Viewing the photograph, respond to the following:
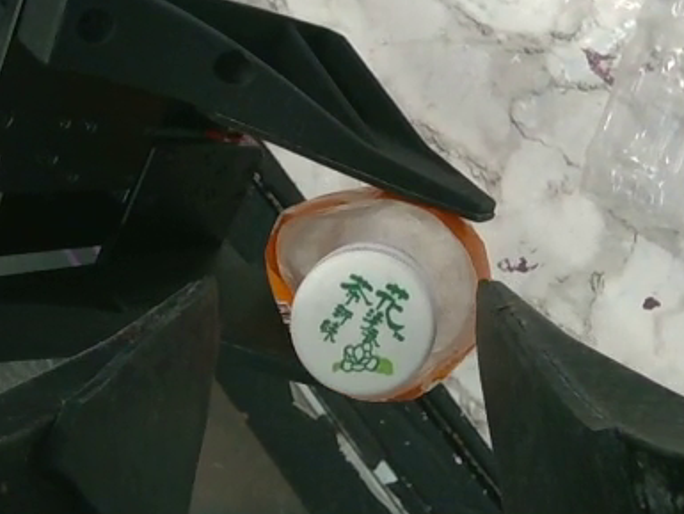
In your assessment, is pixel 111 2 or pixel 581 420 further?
pixel 111 2

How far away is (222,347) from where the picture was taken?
200 millimetres

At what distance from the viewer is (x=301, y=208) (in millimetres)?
191

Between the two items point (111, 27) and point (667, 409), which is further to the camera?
point (111, 27)

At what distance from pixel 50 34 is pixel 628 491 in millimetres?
135

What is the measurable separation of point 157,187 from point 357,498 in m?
0.365

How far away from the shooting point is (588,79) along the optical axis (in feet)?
1.358

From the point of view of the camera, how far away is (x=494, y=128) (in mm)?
442

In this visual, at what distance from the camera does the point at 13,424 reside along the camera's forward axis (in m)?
0.078

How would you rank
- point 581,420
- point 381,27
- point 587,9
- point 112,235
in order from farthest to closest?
point 381,27
point 587,9
point 112,235
point 581,420

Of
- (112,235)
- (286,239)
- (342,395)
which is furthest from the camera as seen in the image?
(342,395)

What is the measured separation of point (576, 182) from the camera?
1.392ft

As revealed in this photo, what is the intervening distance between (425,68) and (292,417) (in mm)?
270

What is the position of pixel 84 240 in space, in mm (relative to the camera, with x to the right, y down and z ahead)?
(-75, -5, 207)

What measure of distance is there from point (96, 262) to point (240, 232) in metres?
0.327

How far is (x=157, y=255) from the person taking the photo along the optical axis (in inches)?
8.79

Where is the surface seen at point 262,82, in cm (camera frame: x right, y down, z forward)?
(-1.9, -4.2, 16.6)

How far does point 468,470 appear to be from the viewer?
1.562ft

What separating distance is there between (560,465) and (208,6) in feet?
0.455

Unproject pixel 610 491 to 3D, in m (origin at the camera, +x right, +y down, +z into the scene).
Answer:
(0.024, 0.020, 0.061)

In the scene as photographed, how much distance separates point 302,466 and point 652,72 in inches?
14.28

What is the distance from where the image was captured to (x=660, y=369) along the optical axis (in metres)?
0.416

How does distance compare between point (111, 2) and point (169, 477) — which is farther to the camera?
point (111, 2)
